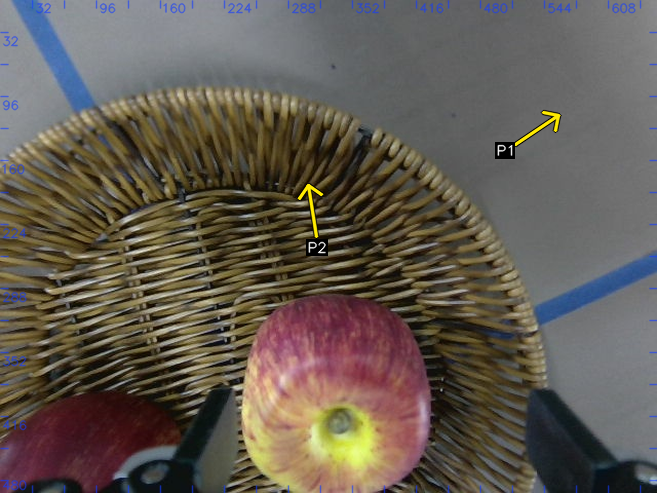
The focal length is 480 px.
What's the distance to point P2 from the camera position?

Close to 21 centimeters.

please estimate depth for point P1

It's roughly 21 centimeters from the lens.

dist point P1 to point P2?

About 12 centimeters, straight-line.

